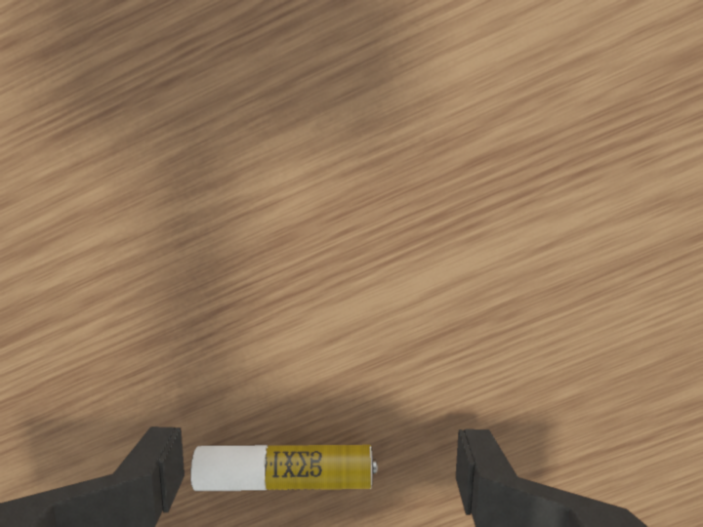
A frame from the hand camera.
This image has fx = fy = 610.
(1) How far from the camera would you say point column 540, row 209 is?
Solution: 138 millimeters
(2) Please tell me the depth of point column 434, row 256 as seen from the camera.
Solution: 141 millimeters
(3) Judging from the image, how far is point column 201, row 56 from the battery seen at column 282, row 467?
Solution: 96 millimeters
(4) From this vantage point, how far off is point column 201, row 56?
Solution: 128 millimeters
